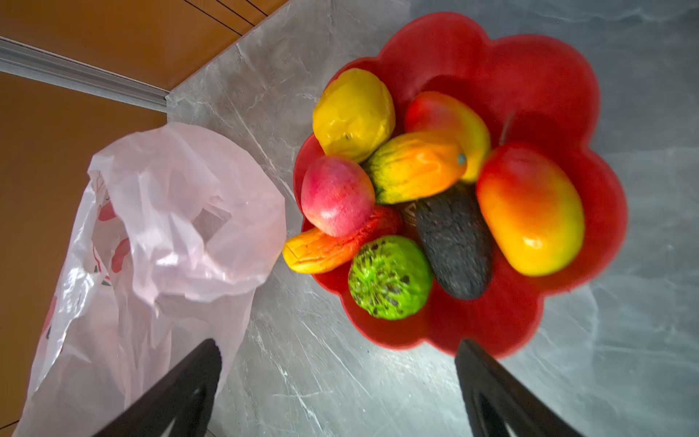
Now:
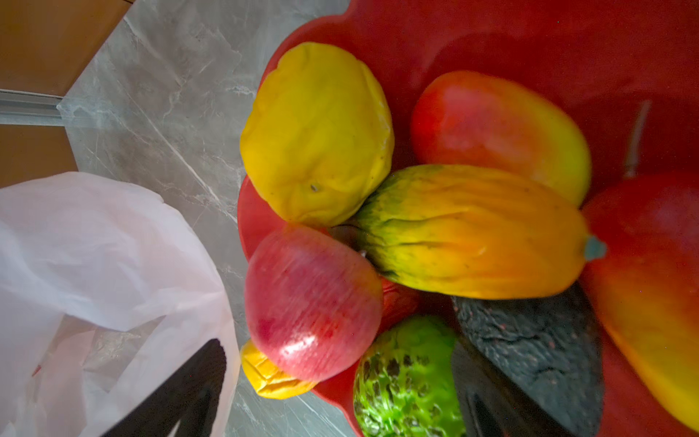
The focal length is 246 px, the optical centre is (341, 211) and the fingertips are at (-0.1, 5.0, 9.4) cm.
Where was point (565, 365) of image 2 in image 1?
[464, 241]
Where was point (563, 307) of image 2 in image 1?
[465, 209]
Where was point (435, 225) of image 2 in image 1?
[401, 149]
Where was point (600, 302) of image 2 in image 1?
[480, 201]
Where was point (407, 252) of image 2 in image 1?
[388, 166]
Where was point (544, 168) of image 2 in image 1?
[460, 136]
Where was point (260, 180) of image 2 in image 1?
[321, 128]
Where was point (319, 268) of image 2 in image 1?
[344, 166]
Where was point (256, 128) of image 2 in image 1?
[324, 102]
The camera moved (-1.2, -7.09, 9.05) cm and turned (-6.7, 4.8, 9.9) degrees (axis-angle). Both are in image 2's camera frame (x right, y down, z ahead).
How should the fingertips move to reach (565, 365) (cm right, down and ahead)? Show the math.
Same point in image 1: (464, 241)
Lens distortion: small
With the camera's turn undone = (464, 241) rotated by (6.7, -4.8, -9.9) degrees = (440, 193)
Disparity in y = 193 - 365 = -172 px
Pixels from centre = 193 - 211 = -18 px
Depth = (focal length * move down - pixels from centre * move ahead) / disparity = (246 * (-7.09) - (-18) * 9.05) / (-172) = (-1744.14 - (-162.9)) / (-172) = -1581.24 / (-172) = 9.2 cm
Right of the camera ≈ 8.4 cm
Down from the camera ≈ 5.4 cm
From the fingertips = (right, down, depth) - fingertips = (8.4, 5.4, 9.2) - (-0.1, 5.0, 9.4) = (8.5, 0.4, -0.2) cm
If I closed now, would that point be between the fingertips? no
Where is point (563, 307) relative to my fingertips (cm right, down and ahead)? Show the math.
Same point in image 1: (465, 209)
Lens distortion: small
With the camera's turn undone = (465, 209) rotated by (6.7, -4.8, -9.9) degrees = (437, 162)
Disparity in y = 162 - 307 = -145 px
Pixels from centre = 162 - 211 = -49 px
Depth = (focal length * move down - pixels from centre * move ahead) / disparity = (246 * (-7.09) - (-49) * 9.05) / (-145) = (-1744.14 - (-443.45)) / (-145) = -1300.69 / (-145) = 9.0 cm
Right of the camera ≈ 8.2 cm
Down from the camera ≈ 3.3 cm
From the fingertips = (right, down, depth) - fingertips = (8.2, 3.3, 9.0) - (-0.1, 5.0, 9.4) = (8.3, -1.7, -0.4) cm
If I closed now, would that point be between the fingertips? no
